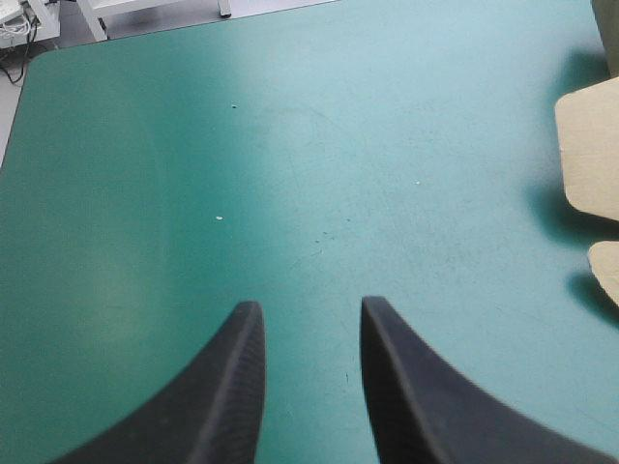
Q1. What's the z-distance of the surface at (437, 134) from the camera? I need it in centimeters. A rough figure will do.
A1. 57 centimeters

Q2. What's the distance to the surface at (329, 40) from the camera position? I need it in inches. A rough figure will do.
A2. 27 inches

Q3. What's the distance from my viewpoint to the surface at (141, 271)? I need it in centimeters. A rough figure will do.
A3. 49 centimeters

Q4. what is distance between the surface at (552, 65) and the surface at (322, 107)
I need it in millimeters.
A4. 302 millimeters

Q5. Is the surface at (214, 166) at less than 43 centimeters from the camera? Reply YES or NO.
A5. NO

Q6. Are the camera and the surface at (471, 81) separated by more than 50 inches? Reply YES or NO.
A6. NO

